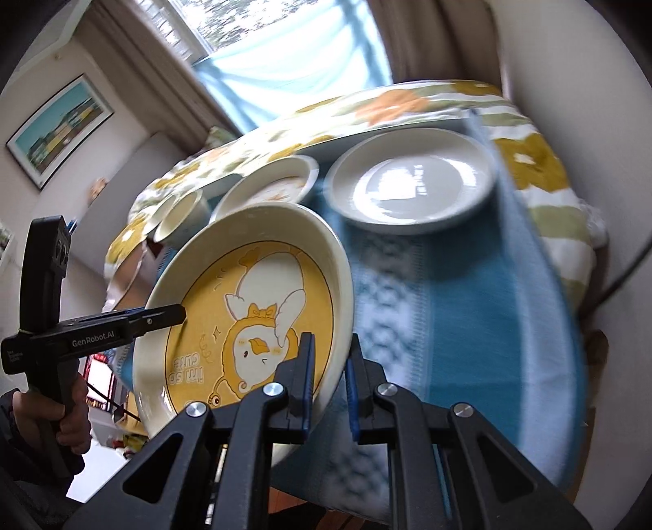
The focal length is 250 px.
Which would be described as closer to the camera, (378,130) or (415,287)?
(415,287)

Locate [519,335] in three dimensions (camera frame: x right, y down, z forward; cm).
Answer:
(13.5, 4.0, 13.4)

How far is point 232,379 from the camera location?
14.9cm

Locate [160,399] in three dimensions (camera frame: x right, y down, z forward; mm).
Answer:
(-136, 98, 154)

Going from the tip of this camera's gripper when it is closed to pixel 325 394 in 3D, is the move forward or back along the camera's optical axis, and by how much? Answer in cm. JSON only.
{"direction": "back", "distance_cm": 3.4}

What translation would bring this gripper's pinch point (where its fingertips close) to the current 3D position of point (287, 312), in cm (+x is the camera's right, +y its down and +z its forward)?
(-2.6, -1.5, 2.7)

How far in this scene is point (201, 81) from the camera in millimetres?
1077

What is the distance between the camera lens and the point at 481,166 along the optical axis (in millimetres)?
189

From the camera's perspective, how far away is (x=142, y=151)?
1.176m

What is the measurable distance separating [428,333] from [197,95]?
181.2 cm

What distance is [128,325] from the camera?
13.2 cm

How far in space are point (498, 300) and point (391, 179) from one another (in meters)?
0.184

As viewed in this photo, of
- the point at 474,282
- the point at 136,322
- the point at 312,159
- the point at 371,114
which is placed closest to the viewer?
the point at 136,322

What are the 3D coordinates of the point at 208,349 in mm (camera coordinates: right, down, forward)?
(-89, 53, 169)

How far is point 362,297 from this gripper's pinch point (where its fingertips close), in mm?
88

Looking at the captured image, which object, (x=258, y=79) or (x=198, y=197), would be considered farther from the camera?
(x=258, y=79)

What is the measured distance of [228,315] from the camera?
6.99 inches

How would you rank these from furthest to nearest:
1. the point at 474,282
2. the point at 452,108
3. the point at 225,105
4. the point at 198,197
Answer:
the point at 225,105 → the point at 452,108 → the point at 198,197 → the point at 474,282

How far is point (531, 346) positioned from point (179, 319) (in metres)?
0.269

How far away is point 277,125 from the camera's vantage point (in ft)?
3.242

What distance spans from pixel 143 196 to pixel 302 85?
111.0 centimetres

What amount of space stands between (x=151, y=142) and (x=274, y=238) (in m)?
1.820

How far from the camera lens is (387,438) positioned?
0.215 feet

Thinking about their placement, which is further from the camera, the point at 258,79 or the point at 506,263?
the point at 258,79

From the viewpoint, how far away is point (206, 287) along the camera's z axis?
7.92 inches

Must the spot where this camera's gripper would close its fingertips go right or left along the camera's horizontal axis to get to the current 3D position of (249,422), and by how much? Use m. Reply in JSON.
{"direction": "left", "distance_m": 0.024}

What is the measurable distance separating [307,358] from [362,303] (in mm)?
118
